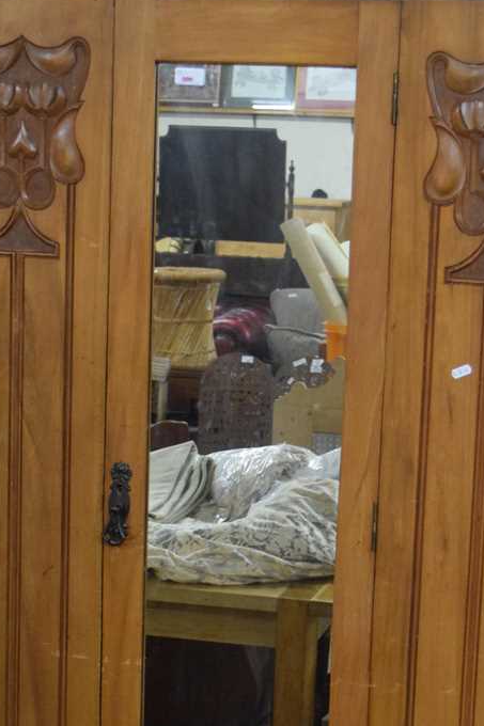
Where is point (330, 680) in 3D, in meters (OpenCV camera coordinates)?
(0.12, 0.43, 2.19)

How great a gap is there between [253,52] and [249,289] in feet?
1.00

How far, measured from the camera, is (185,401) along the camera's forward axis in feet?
7.17

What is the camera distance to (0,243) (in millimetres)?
2233

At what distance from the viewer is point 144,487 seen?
2211 mm

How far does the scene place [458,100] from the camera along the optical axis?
6.86 ft

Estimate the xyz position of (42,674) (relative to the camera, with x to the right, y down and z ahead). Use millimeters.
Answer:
(-284, 441, 2268)

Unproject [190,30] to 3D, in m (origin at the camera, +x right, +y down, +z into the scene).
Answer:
(-0.07, -0.43, 2.15)

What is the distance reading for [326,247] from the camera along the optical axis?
6.99 feet

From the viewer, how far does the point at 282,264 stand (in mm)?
2128

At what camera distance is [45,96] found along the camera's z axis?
2192 mm

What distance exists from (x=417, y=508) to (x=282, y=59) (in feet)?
2.00

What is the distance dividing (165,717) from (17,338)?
565mm

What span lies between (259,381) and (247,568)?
26 centimetres

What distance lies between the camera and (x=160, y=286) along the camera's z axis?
2.19 meters

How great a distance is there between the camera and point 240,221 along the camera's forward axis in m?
2.14

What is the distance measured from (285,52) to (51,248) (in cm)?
41

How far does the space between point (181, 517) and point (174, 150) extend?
0.49 meters
